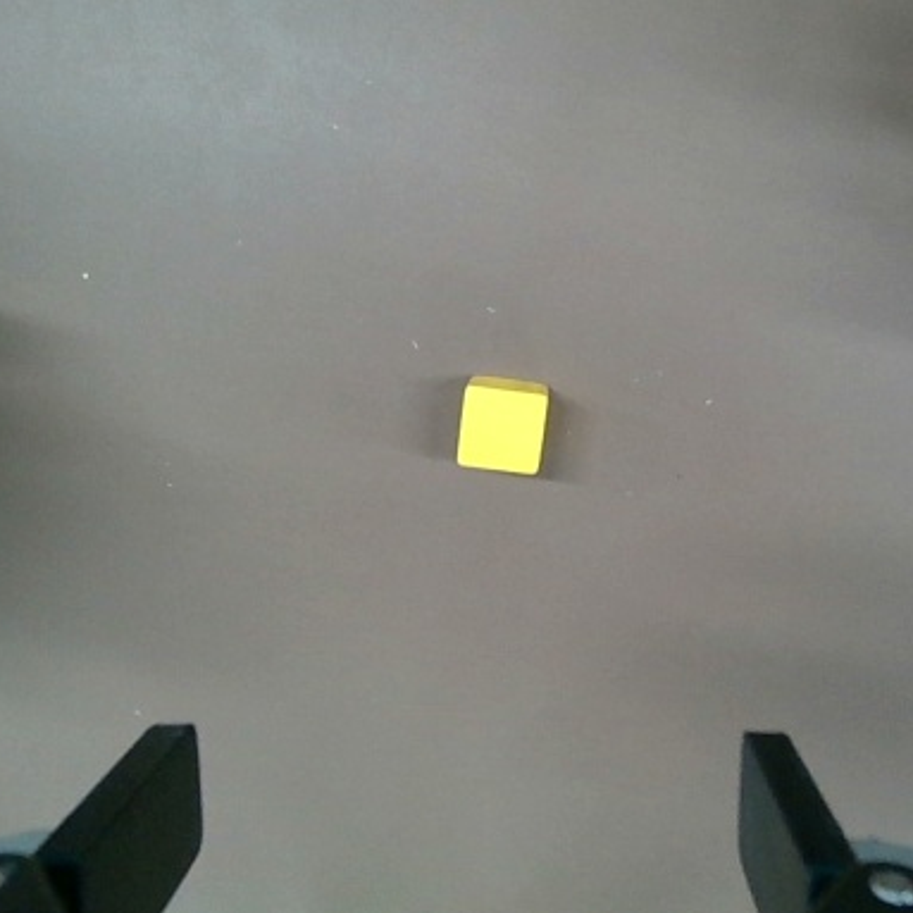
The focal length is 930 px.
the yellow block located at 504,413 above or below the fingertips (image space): above
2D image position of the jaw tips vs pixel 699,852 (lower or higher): higher
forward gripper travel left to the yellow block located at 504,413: 39.4 centimeters
